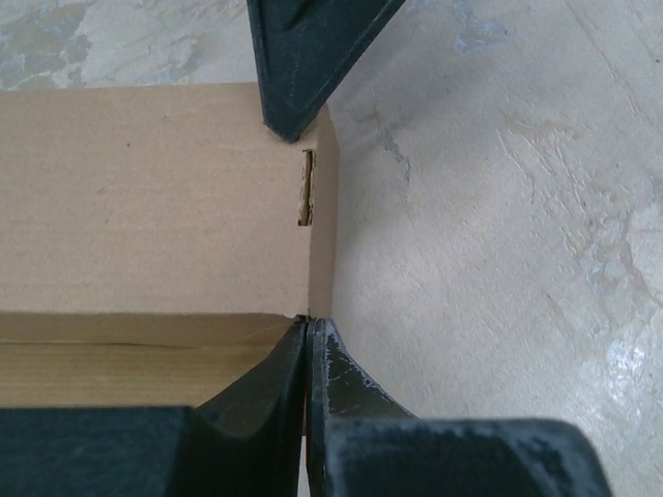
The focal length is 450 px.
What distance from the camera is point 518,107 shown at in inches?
8.45

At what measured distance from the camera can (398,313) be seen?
0.187 meters

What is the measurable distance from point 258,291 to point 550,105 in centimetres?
17.0

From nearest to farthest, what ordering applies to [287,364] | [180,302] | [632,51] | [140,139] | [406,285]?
[287,364] → [180,302] → [140,139] → [406,285] → [632,51]

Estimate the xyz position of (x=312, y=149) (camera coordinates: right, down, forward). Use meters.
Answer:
(-0.007, -0.035, 0.157)

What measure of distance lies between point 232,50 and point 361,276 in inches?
5.73

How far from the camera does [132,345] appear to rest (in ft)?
0.588

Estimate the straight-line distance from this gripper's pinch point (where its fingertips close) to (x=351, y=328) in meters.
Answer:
0.041

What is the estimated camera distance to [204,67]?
0.786ft

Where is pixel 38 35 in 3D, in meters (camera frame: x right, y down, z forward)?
(-0.169, -0.123, 0.258)

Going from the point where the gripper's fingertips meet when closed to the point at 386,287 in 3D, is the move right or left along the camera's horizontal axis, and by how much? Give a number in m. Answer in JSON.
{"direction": "right", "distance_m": 0.029}

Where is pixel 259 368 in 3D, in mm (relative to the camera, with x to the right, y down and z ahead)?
(-17, 28, 105)

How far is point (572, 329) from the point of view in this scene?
178 millimetres

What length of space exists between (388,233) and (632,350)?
0.108m

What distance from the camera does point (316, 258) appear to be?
0.509 feet

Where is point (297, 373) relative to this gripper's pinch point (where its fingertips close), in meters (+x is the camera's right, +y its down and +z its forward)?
(-0.003, 0.005, -0.039)

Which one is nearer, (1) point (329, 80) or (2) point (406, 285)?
(1) point (329, 80)

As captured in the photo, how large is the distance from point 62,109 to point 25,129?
0.052 ft

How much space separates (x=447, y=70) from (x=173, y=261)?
0.543ft

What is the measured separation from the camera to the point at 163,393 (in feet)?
0.567

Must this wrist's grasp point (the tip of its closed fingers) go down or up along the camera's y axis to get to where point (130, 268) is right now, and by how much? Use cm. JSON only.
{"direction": "up", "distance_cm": 1.9}

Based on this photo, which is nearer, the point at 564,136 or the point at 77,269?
the point at 77,269

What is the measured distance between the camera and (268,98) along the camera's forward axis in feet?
0.494

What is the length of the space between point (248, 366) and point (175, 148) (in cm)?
8.6

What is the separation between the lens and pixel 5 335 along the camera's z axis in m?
0.173

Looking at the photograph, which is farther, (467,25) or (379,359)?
(467,25)

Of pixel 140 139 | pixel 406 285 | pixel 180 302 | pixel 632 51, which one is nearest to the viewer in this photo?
pixel 180 302
